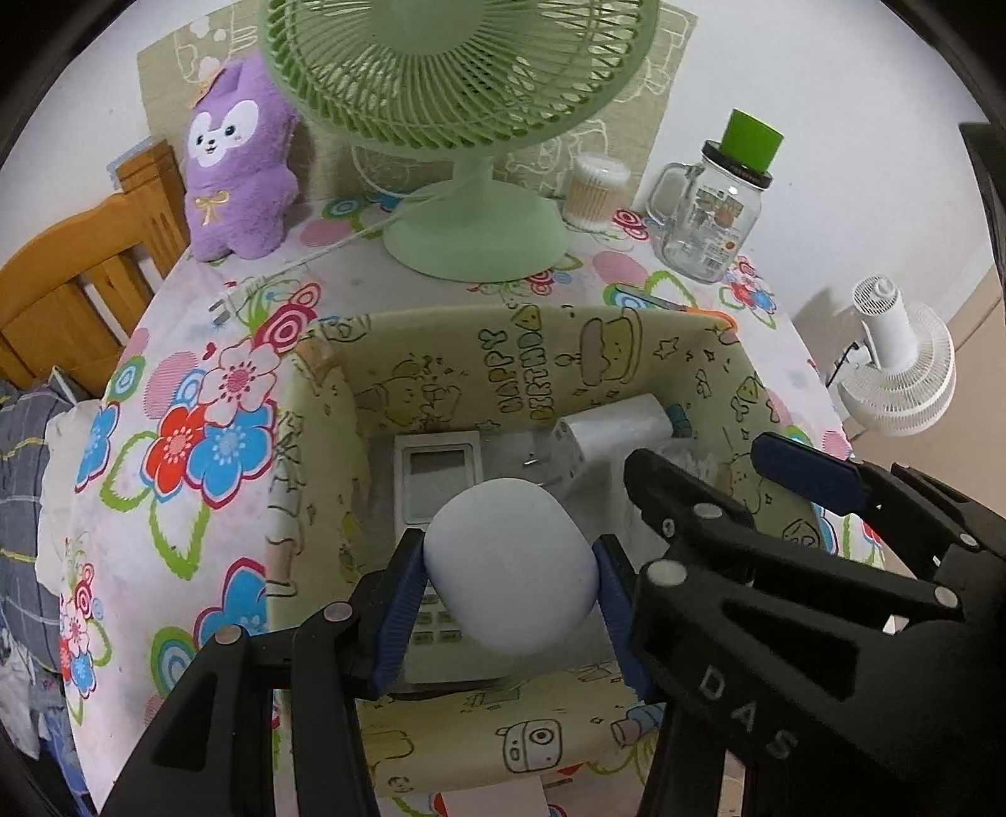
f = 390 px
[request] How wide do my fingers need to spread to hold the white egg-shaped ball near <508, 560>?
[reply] Roughly 1.8 in.
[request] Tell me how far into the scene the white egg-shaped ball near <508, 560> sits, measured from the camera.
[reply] It's 4.2 in away.
